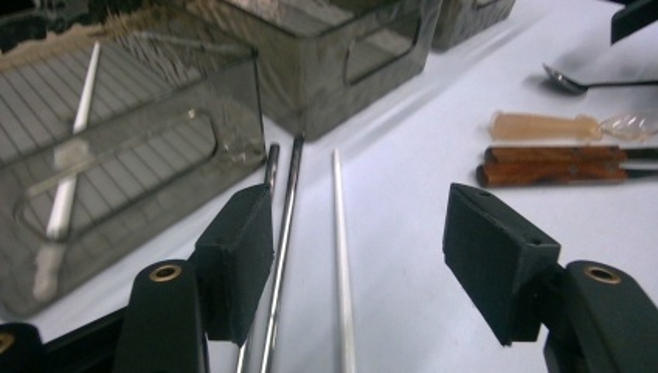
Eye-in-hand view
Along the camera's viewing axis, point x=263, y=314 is 0.158 meters out.
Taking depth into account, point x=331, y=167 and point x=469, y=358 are 0.131 meters apart.
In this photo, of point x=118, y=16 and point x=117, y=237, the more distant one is point x=118, y=16.
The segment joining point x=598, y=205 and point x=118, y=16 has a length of 0.392 meters.
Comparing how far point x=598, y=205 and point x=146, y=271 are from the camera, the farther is point x=598, y=205.
